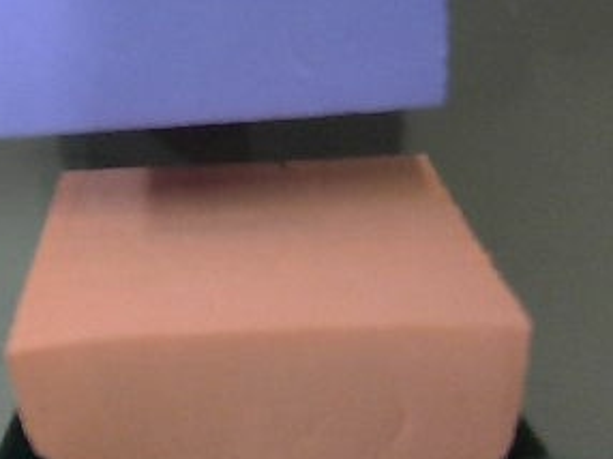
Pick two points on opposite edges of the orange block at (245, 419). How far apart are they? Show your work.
True size: about 5.9 cm
Edges: (24, 419), (515, 419)
Size in pixels = 515 - 24 = 491 px
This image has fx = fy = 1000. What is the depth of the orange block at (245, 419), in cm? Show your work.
Distance from the camera = focal length * true size / size in pixels = 1000 * 5.9 / 491 = 12.0 cm
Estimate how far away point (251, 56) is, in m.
0.123
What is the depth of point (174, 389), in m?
0.118
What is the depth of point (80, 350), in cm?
11.7
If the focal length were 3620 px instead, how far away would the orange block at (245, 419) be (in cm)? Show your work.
Distance from the camera = focal length * true size / size in pixels = 3620 * 5.9 / 491 = 43.5 cm
